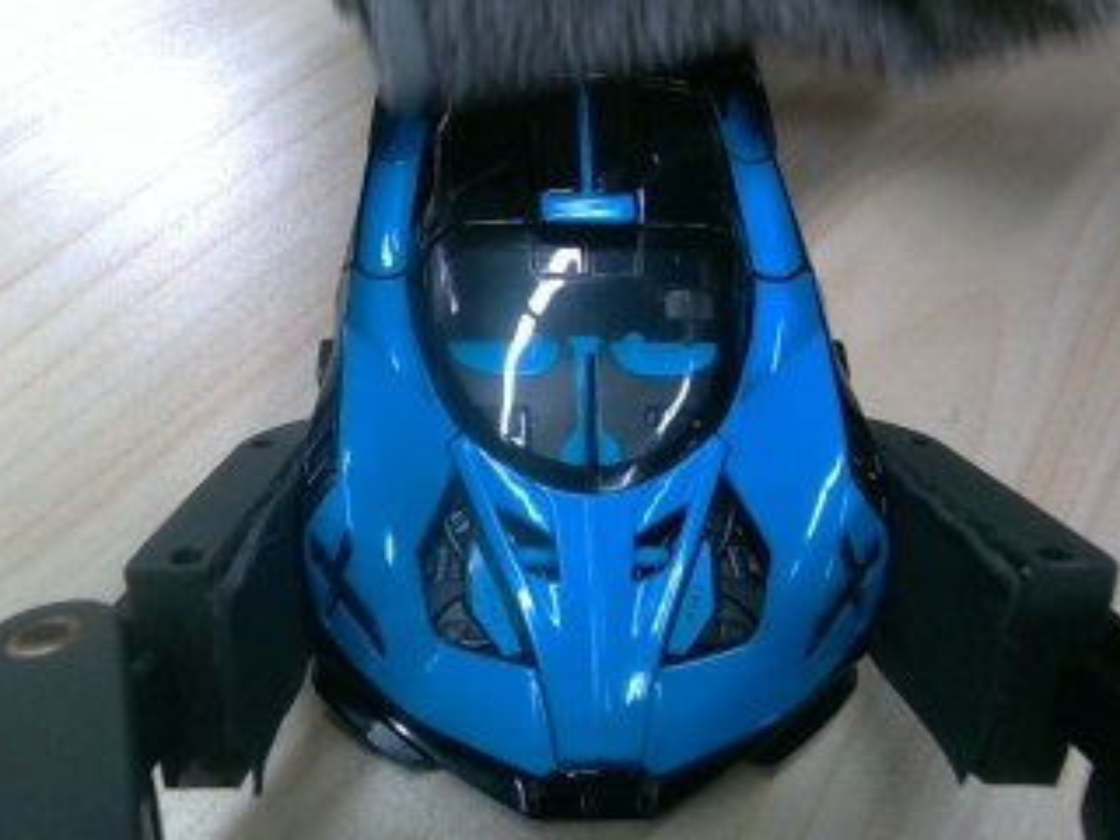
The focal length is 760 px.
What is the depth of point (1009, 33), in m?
0.11
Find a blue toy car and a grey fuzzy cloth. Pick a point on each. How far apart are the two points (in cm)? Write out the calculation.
Blue toy car: at (596, 533), depth ≈ 7.7 cm
Grey fuzzy cloth: at (463, 50), depth ≈ 9.3 cm
Offset across the image ≈ 5.8 cm
Depth offset = 9.3 - 7.7 = 1.6 cm
Distance = √(offset across the image² + depth offset²) = √(5.8² + 1.6²) = 6.0 cm
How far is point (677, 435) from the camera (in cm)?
8.1
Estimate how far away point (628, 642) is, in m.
0.07
